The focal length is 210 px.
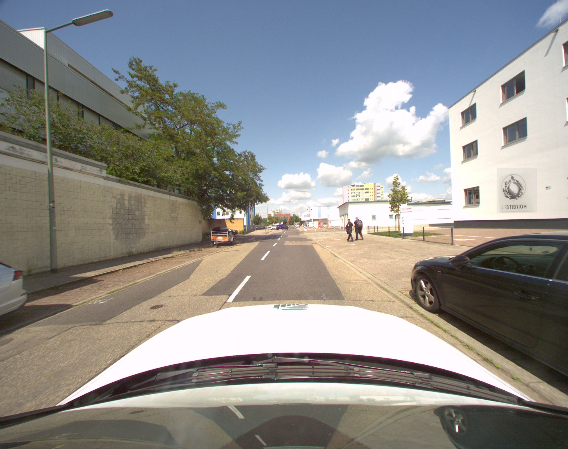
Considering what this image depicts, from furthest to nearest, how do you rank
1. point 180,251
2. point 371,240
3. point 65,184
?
point 371,240 > point 180,251 > point 65,184

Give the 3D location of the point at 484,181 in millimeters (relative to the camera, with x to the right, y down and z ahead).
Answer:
(18467, -3887, 19950)

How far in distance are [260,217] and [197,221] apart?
193 ft

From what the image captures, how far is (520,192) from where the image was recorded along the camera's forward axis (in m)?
20.6

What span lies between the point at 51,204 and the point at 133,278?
390 centimetres

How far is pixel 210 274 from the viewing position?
694 cm

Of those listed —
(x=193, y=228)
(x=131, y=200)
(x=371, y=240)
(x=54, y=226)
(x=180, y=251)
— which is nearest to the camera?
(x=54, y=226)

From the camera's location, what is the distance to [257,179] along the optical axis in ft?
81.5

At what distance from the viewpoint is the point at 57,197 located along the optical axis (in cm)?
786

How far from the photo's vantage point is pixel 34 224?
7242mm

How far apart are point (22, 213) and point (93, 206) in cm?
245

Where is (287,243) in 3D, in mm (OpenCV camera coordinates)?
(-5, 1706, 18603)

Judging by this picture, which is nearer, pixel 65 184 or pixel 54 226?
pixel 54 226

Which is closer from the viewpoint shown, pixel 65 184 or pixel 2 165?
pixel 2 165

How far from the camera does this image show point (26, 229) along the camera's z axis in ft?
23.0

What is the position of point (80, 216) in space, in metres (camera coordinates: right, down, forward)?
(-8.61, -0.30, 8.82)

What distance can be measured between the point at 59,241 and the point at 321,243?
596 inches

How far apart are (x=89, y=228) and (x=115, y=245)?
60.2 inches

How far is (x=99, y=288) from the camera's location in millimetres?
6076

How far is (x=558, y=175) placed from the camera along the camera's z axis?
14.4 m

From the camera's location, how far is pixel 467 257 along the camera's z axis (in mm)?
2821

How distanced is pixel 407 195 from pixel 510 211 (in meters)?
7.79

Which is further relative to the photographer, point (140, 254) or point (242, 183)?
point (242, 183)
